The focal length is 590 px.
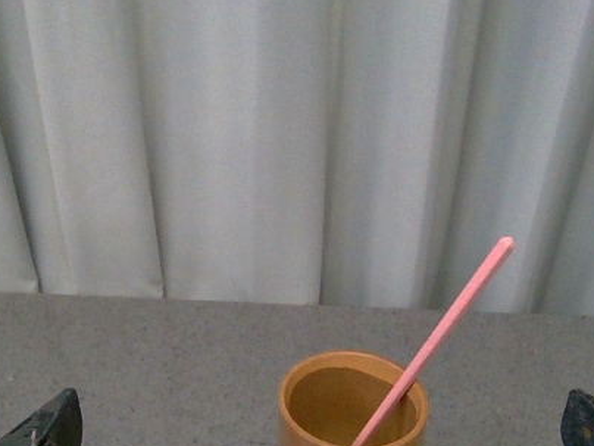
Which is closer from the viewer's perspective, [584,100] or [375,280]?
[584,100]

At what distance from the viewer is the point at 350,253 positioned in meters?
0.653

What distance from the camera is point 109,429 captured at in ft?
1.503

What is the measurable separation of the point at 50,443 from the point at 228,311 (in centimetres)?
53.7

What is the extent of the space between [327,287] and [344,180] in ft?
0.430

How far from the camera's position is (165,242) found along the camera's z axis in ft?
2.084

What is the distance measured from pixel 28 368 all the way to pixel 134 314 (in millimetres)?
121

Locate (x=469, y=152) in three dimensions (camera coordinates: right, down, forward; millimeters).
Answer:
(175, -71, 616)

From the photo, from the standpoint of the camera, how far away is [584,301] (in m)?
0.677

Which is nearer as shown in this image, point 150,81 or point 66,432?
point 66,432

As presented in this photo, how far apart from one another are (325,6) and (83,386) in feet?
1.294

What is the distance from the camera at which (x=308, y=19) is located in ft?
1.695

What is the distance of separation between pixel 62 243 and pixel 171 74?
0.715 ft

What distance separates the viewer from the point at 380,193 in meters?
0.606

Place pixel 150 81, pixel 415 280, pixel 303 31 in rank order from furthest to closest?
1. pixel 415 280
2. pixel 150 81
3. pixel 303 31

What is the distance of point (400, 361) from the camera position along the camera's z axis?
0.555m

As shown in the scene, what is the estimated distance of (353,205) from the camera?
629 millimetres

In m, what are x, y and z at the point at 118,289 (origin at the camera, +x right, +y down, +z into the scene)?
(-0.197, 0.073, 0.630)

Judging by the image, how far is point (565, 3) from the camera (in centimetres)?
52.6

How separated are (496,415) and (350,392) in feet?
0.645

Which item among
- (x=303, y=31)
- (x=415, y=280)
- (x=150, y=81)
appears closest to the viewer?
(x=303, y=31)

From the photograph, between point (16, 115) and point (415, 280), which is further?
point (415, 280)

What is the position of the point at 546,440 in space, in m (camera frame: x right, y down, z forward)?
(0.200, 0.176, 0.467)
